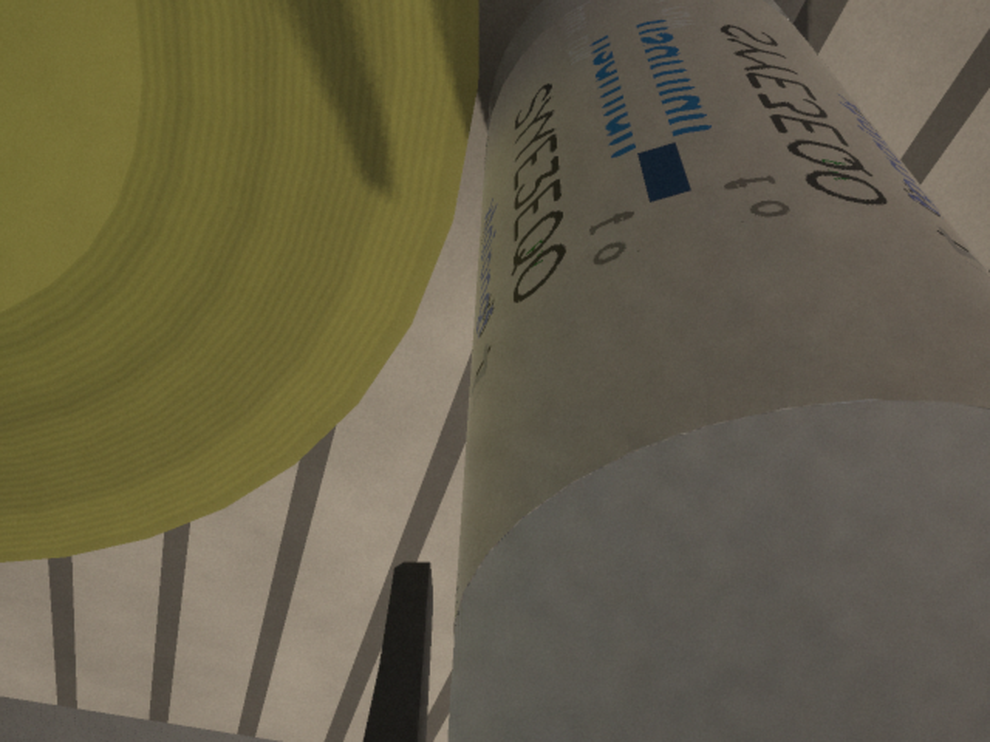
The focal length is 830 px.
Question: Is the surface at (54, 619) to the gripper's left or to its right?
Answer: left

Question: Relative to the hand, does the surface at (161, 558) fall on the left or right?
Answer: left

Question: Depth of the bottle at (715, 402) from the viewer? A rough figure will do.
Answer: 5 cm

